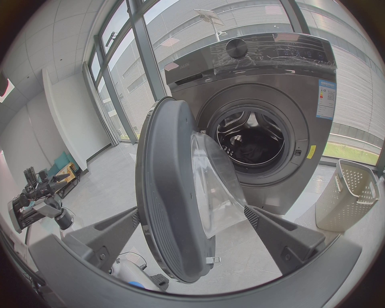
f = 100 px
Question: Range to the drum at (276, 119)?
[a] 16 cm
[b] 26 cm
Answer: b

Question: I'd like the distance from the camera to the spot at (110, 149).
[a] 411 cm
[b] 275 cm
Answer: b

Question: Is the spot at (139, 240) more distant from the camera than 30 cm?
[a] No
[b] Yes
Answer: b

Question: Order the spot at (119, 90) and the spot at (270, 204) by distance to the camera: which is closest?
[a] the spot at (119, 90)
[b] the spot at (270, 204)
Answer: b

Question: Could you estimate how far the spot at (105, 100) is from the camera?
[a] 344 cm
[b] 219 cm
Answer: b

